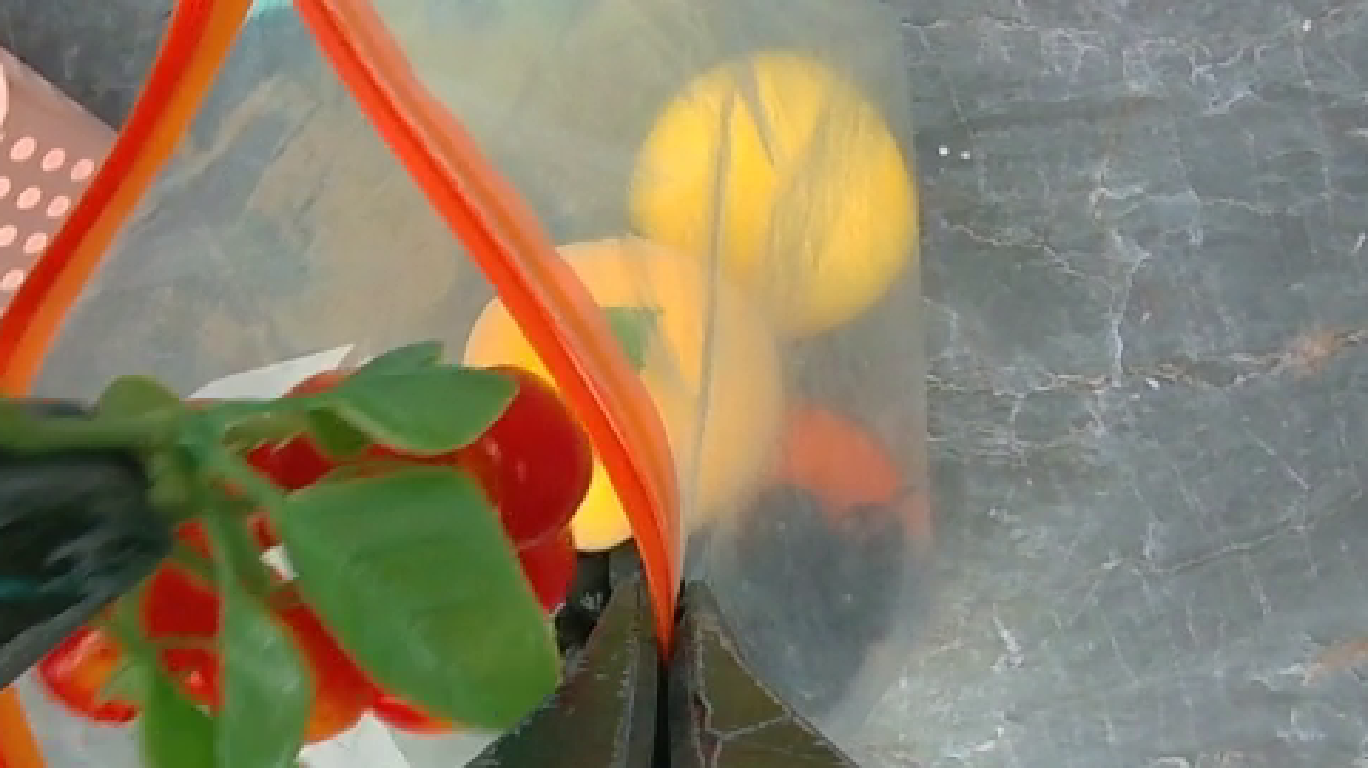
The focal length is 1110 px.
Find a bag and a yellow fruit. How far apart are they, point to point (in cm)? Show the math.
Bag: pixel (581, 140), depth ≈ 36.9 cm
Yellow fruit: pixel (772, 166), depth ≈ 35.8 cm
Gap across the image ≈ 6.3 cm
Depth gap = 36.9 − 35.8 = 1.1 cm
Straight-line distance = √(gap across the image² + depth gap²) = √(6.3² + 1.1²) = 6.4 cm
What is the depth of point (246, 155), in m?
0.380
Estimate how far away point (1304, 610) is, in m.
0.359
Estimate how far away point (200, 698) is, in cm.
11.5
